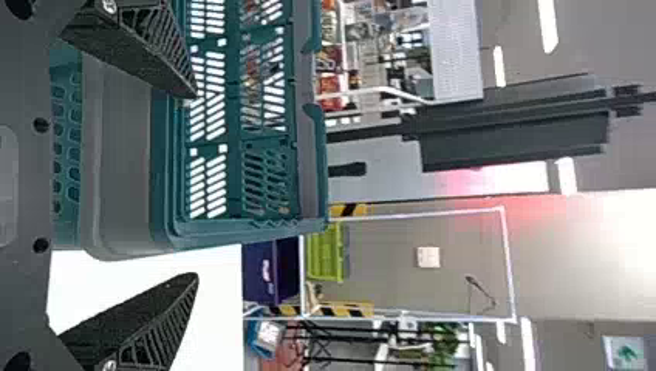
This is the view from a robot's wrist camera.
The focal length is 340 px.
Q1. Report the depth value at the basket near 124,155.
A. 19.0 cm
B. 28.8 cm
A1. A. 19.0 cm

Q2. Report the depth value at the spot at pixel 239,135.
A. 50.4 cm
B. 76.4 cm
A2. A. 50.4 cm

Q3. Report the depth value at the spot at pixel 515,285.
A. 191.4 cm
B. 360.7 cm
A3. A. 191.4 cm

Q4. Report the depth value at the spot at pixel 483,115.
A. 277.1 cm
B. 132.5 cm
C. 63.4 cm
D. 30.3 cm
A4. B. 132.5 cm

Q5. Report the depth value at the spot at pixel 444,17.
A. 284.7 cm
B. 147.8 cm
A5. B. 147.8 cm

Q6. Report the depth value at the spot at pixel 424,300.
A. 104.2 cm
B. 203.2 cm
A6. B. 203.2 cm

